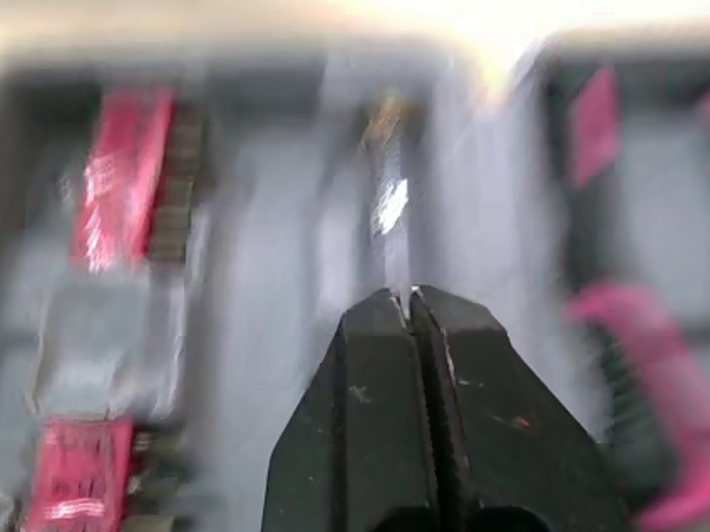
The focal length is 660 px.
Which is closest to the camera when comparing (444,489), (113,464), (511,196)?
(444,489)

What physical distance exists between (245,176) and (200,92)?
0.078 ft

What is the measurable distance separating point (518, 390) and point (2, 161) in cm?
14.0

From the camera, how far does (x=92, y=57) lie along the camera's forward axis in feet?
0.521

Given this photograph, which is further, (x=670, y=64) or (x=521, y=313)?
(x=670, y=64)

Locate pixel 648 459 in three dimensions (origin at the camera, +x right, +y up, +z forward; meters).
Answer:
(0.052, -0.034, 0.116)

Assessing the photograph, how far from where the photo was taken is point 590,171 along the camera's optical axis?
0.145 m

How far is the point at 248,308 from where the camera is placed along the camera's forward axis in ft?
0.460

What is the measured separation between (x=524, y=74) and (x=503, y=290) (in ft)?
0.182

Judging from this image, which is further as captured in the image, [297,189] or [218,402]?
[297,189]

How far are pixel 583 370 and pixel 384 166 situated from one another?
0.201 feet

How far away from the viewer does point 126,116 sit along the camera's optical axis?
0.155 meters

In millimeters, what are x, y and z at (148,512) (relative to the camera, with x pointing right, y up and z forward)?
(-38, -45, 120)

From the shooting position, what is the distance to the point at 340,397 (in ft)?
0.230

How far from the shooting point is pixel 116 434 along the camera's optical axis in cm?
12.3

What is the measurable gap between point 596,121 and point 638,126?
13mm

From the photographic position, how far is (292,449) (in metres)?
0.066

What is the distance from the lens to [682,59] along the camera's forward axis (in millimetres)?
154

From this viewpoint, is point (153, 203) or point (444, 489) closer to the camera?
point (444, 489)

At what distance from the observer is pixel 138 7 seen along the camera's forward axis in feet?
0.637

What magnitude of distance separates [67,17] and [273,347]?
0.424 feet

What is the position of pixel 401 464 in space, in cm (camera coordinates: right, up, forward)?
(0.4, -1.8, 6.1)

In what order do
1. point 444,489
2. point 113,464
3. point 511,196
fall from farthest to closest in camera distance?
point 511,196 > point 113,464 > point 444,489
